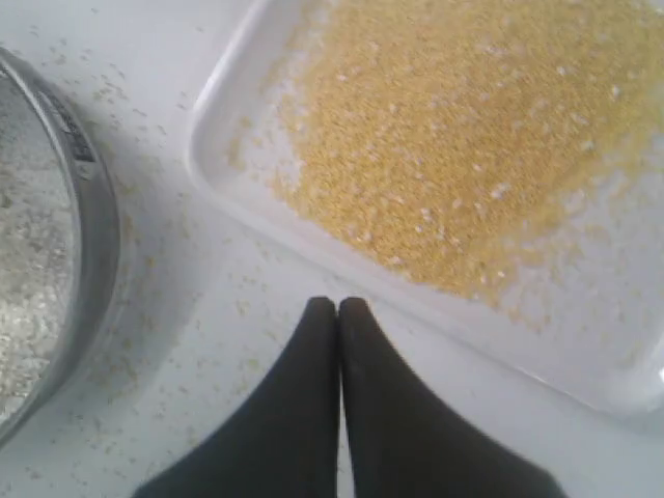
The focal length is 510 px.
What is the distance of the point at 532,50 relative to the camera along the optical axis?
243 mm

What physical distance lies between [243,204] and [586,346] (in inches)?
7.02

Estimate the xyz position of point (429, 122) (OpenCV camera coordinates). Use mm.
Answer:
(46, -48, 241)

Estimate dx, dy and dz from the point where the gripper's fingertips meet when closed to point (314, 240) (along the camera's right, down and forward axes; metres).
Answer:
(-0.007, -0.025, 0.124)

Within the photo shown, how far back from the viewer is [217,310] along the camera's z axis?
0.803 ft

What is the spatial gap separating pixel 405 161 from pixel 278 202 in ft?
0.207

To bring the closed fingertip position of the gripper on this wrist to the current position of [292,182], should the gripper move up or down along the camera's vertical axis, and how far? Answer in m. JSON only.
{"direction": "up", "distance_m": 0.053}

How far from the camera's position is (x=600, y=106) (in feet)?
0.804

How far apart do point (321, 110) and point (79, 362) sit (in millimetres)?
165

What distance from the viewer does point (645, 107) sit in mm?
246

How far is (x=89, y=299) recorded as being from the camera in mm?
232

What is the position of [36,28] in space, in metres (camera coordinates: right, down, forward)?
(-0.138, -0.092, 0.241)

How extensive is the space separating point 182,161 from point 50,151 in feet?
0.192

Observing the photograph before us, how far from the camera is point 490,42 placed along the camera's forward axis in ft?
0.795

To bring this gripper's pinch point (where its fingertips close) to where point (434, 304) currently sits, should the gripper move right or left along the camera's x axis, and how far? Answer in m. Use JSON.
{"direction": "right", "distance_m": 0.050}

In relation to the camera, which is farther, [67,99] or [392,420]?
[67,99]

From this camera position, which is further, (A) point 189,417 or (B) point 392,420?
(A) point 189,417

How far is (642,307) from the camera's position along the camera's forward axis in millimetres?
249

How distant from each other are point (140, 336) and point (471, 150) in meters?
0.180

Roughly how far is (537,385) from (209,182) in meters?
0.185

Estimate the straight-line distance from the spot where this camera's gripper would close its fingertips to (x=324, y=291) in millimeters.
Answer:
126

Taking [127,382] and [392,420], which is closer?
[392,420]

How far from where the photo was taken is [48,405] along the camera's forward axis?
24.4cm

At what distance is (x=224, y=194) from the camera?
9.56 inches

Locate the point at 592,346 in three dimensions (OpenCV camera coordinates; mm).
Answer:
(126, 58, 249)
